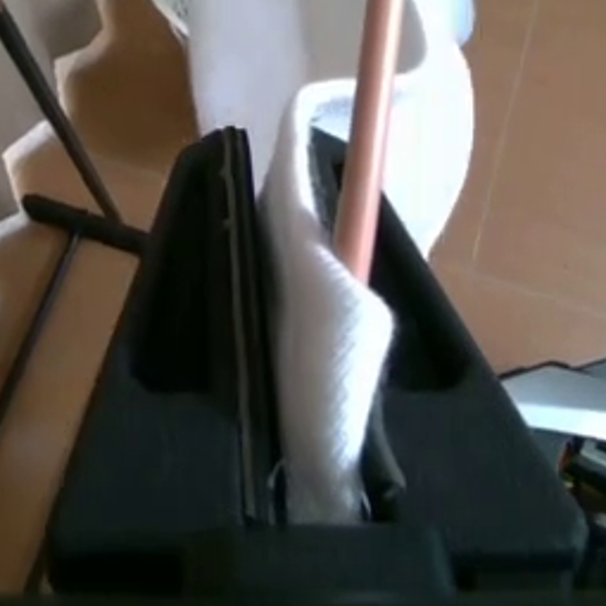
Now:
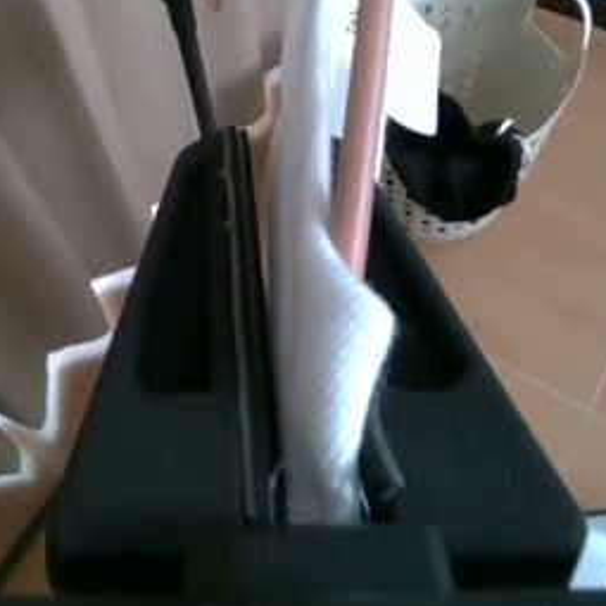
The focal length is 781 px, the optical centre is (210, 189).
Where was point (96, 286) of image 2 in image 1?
out of view
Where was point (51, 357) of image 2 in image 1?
out of view
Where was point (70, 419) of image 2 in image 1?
out of view
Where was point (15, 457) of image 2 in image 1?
out of view
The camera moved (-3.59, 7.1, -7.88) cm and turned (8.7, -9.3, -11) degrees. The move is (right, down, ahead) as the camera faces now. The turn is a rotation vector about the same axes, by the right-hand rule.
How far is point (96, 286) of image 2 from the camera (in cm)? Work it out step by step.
Match in image 1: out of view, so can't triangulate
Estimated depth ≈ 147.6 cm
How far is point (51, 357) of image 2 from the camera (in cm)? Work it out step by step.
Match in image 1: out of view, so can't triangulate
Estimated depth ≈ 142.1 cm
